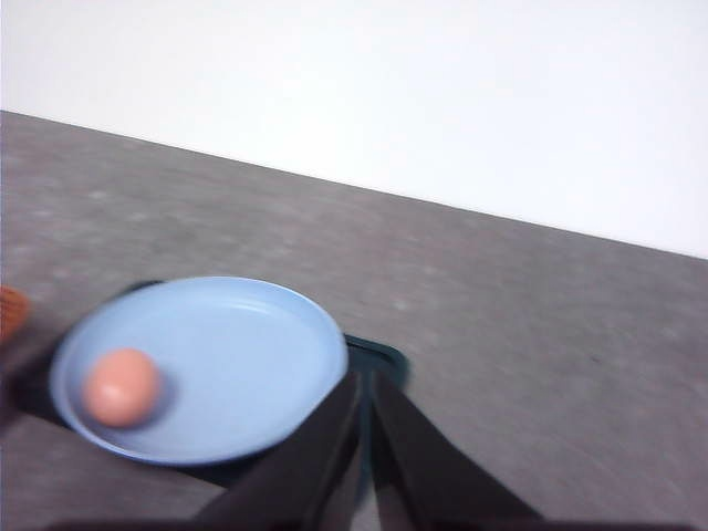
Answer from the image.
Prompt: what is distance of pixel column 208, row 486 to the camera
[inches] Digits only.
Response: 12.3

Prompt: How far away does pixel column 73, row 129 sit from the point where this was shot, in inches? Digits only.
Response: 31.8

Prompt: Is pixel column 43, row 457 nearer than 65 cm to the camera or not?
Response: yes

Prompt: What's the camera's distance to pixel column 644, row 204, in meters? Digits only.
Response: 0.674

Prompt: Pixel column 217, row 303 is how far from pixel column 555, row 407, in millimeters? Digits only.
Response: 300

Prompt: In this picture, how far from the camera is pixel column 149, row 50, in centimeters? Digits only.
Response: 74.1

